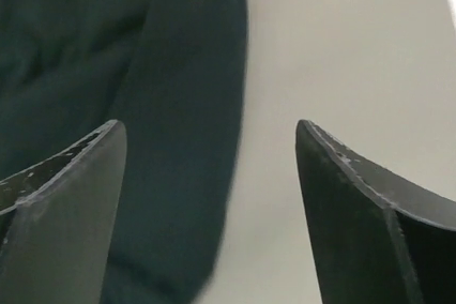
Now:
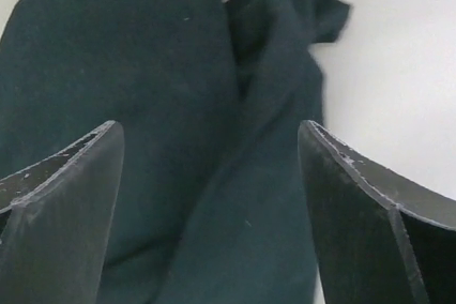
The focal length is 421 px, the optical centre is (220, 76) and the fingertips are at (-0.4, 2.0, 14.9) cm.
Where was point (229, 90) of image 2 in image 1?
out of view
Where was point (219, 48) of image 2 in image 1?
out of view
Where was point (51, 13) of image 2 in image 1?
out of view
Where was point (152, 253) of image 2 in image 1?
[119, 48]
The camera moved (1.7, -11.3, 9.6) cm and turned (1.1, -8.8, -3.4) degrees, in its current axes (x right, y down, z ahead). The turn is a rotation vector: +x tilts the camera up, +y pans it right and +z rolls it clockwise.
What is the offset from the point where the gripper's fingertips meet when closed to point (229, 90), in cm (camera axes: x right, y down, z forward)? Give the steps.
In image 1: out of view, so can't triangulate
Depth: about 20.6 cm
Right of the camera = (x - centre x) * depth / focal length = (229 - 220) * 20.6 / 421 = 0.4 cm
Down from the camera = (y - centre y) * depth / focal length = (90 - 76) * 20.6 / 421 = 0.7 cm
From the fingertips = (right, down, depth) - fingertips = (0.4, 0.7, 20.6) - (-0.4, 2.0, 14.9) = (0.8, -1.3, 5.7) cm
Would the fingertips close on that exact spot? no
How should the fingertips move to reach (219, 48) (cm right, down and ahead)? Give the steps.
In image 1: out of view, so can't triangulate
Depth: about 20.8 cm
Right of the camera = (x - centre x) * depth / focal length = (219 - 220) * 20.8 / 421 = 0.0 cm
Down from the camera = (y - centre y) * depth / focal length = (48 - 76) * 20.8 / 421 = -1.4 cm
From the fingertips = (right, down, depth) - fingertips = (0.0, -1.4, 20.8) - (-0.4, 2.0, 14.9) = (0.4, -3.4, 5.9) cm
Would the fingertips close on that exact spot? no
